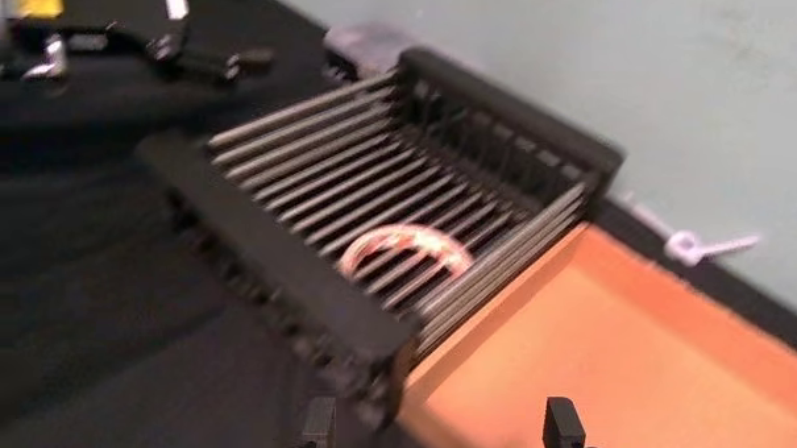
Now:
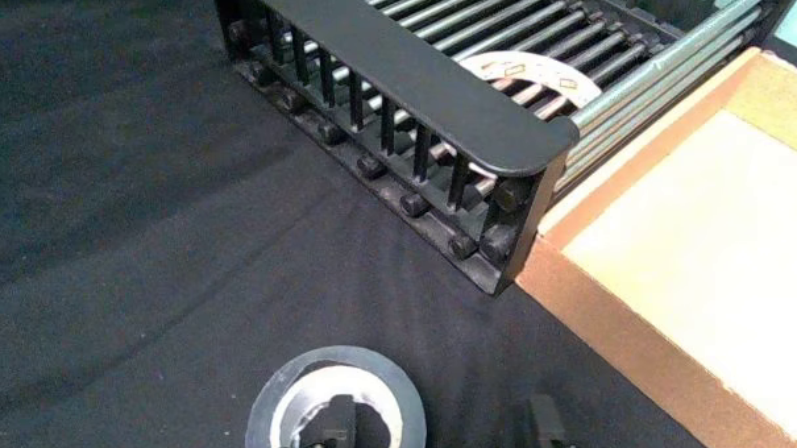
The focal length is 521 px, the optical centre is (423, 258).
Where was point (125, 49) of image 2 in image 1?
[88, 219]
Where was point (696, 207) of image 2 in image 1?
[542, 349]
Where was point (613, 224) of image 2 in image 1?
[476, 366]
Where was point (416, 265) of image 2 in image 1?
hidden
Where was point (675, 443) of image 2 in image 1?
out of view
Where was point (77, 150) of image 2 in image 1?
[43, 314]
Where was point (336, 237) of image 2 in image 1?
[257, 385]
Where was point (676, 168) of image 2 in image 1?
[529, 316]
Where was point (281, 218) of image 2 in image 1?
[213, 370]
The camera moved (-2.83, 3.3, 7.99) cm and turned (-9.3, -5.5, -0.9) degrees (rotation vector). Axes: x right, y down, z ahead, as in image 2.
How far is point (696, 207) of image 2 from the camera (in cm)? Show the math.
Match in image 1: (542, 349)
Lens distortion: small
Without the rotation = (542, 349) rotated by (9.3, 5.5, 0.9) degrees = (593, 267)
Parallax in x = 593 − 696 = -103 px
Pixels from centre = 593 − 423 = 170 px
Depth = (focal length × move right − pixels from centre × move ahead) ÷ parallax = (521 × (-2.83) − 170 × 7.99) ÷ (-103) = (-1474.43 − 1358.3) ÷ (-103) = -2832.73 ÷ (-103) = 27.5 cm
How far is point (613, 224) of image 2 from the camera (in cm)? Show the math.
Match in image 1: (476, 366)
Lens distortion: small
Without the rotation = (476, 366) rotated by (9.3, 5.5, 0.9) degrees = (525, 282)
Parallax in x = 525 − 613 = -88 px
Pixels from centre = 525 − 423 = 102 px
Depth = (focal length × move right − pixels from centre × move ahead) ÷ parallax = (521 × (-2.83) − 102 × 7.99) ÷ (-88) = (-1474.43 − 814.98) ÷ (-88) = -2289.41 ÷ (-88) = 26.0 cm
